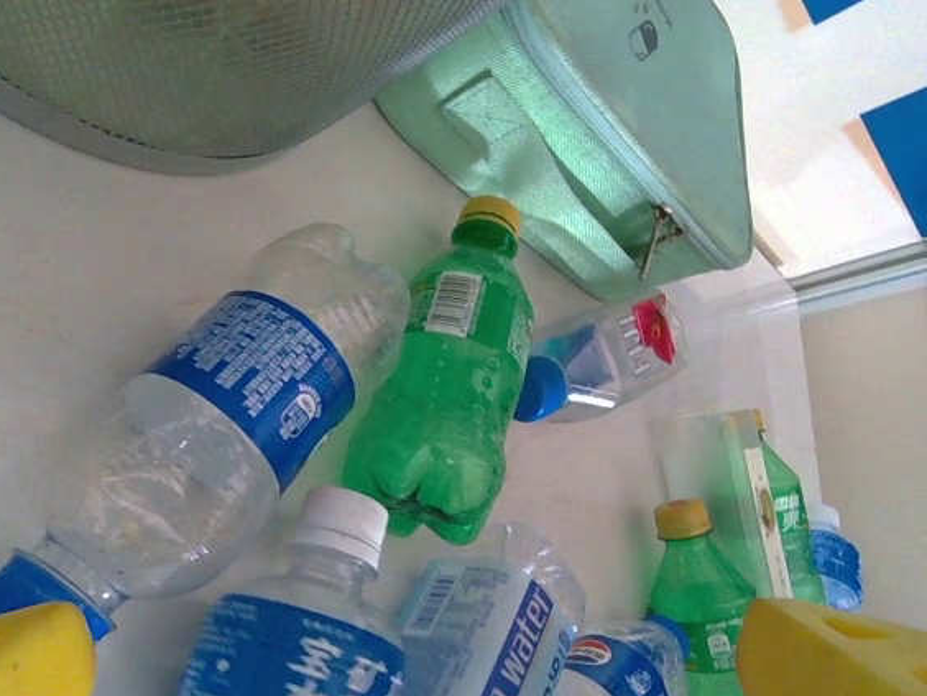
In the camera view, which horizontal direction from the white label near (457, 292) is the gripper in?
left

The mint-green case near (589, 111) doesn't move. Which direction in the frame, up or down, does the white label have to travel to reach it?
up

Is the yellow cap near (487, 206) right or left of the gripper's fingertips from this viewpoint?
right

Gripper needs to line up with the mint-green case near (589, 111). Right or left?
right

